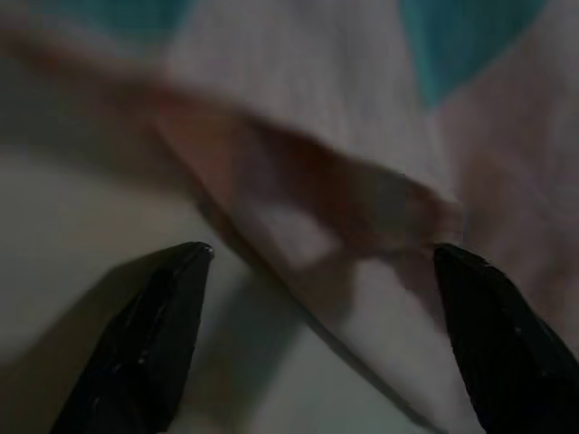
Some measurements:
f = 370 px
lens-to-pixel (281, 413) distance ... 0.110m
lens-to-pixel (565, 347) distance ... 0.075m
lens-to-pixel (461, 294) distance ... 0.088m
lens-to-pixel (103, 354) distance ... 0.064m
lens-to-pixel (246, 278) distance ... 0.117m
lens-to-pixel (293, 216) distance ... 0.118m
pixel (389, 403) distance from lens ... 0.130m
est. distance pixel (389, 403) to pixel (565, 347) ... 0.071m
